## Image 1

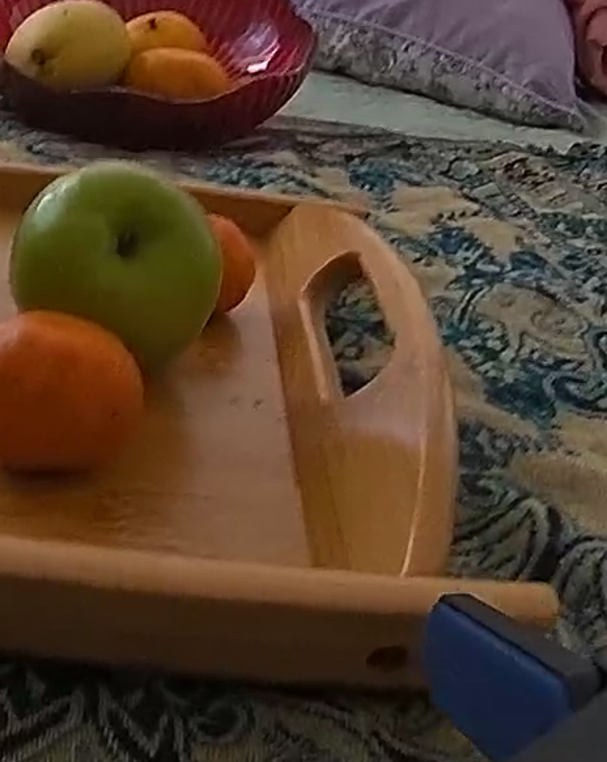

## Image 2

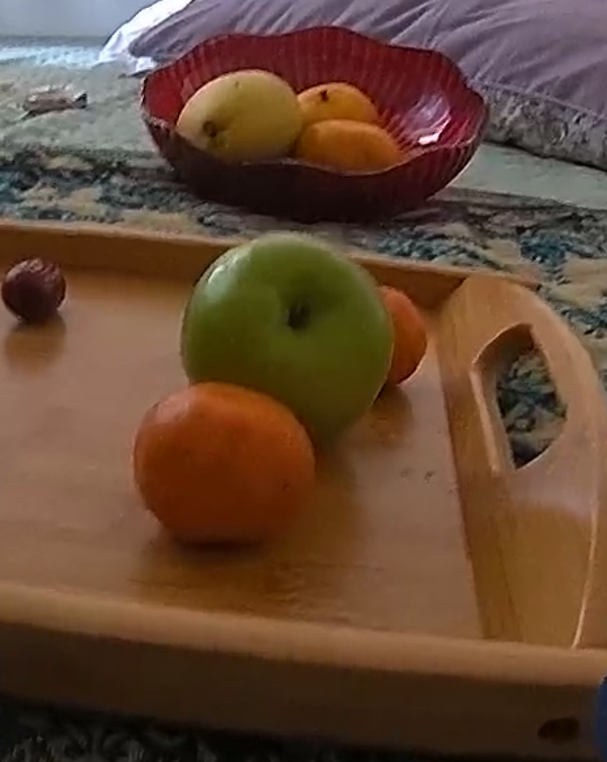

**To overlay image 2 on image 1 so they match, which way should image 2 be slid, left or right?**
left

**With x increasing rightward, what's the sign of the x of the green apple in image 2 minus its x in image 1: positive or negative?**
positive

